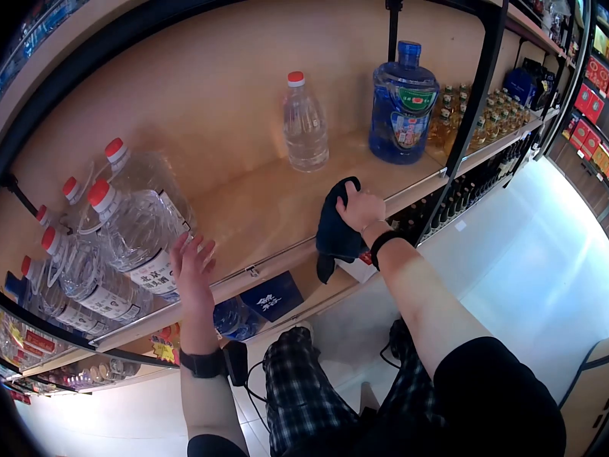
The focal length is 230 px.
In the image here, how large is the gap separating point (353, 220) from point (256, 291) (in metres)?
0.393

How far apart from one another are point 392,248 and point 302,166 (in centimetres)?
40.3

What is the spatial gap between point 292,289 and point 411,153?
1.994ft

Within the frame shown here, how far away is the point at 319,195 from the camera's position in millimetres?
599

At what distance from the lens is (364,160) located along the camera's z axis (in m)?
0.672

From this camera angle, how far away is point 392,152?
2.109ft

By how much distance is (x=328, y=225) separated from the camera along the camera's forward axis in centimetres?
48.9

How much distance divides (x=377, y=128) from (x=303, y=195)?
0.931 ft

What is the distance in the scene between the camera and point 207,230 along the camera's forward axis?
1.925 ft

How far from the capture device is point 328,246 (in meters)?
0.485

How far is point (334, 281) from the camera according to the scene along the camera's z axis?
3.308 feet

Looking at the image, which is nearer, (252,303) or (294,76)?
(294,76)

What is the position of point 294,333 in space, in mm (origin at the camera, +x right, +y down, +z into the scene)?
(-38, 343, 708)

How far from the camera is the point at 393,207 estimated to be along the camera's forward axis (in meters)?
0.587

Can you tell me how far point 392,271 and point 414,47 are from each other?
1.690ft

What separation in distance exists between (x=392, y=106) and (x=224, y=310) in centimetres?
78.5

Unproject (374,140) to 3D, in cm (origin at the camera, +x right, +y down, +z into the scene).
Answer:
(20.4, -25.6, 62.8)

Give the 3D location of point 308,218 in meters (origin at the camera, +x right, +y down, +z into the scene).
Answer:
(0.010, -0.023, 0.557)

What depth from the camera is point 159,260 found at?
1.103 feet

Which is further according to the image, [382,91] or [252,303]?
[252,303]
